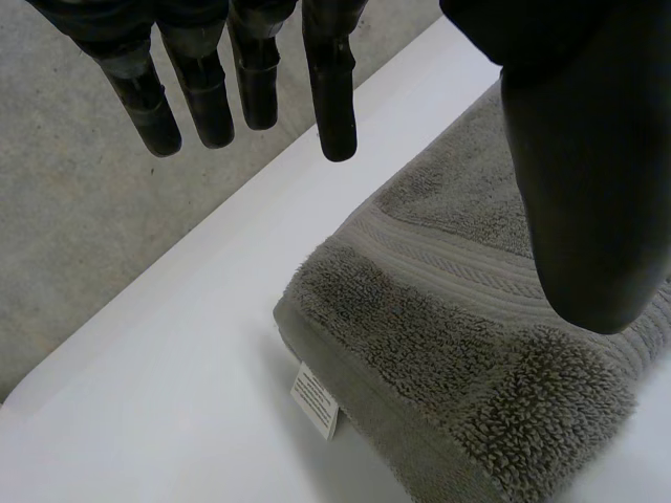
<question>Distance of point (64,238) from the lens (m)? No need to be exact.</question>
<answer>around 0.55 m</answer>
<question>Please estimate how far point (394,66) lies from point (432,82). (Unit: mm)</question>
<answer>around 154 mm</answer>
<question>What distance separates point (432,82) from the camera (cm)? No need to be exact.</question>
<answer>around 56 cm</answer>
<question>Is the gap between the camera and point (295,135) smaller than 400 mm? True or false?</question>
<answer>false</answer>
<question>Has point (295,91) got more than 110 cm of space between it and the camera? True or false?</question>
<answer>false</answer>
